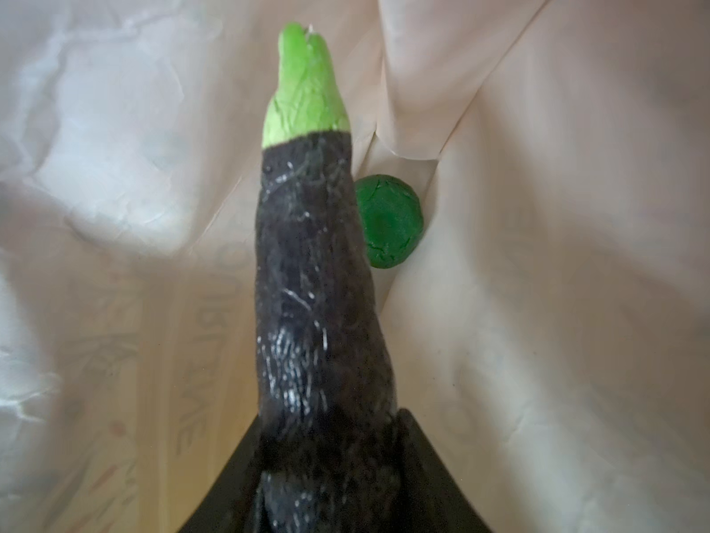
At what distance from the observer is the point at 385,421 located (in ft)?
0.223

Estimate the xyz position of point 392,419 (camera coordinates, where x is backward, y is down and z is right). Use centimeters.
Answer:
(-7.0, 3.3, 0.8)

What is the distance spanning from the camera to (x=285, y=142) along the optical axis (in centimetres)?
6.6

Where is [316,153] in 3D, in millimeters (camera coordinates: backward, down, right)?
(-65, -24, -9)

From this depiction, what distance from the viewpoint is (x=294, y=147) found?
0.066 m

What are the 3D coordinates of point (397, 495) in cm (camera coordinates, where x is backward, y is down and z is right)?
(-6.9, 4.8, 0.9)

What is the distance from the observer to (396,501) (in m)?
0.069

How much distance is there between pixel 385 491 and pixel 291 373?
0.103 feet

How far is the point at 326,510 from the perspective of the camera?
0.204 feet

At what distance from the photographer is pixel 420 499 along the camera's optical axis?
2.58 inches

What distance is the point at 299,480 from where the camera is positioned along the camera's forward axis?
6.1cm

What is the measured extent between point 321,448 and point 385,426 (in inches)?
0.59

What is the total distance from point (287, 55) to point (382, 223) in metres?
0.149

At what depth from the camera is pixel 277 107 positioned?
0.068m

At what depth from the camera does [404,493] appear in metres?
0.076

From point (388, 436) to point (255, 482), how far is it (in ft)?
0.112

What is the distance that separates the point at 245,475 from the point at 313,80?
8.6 cm
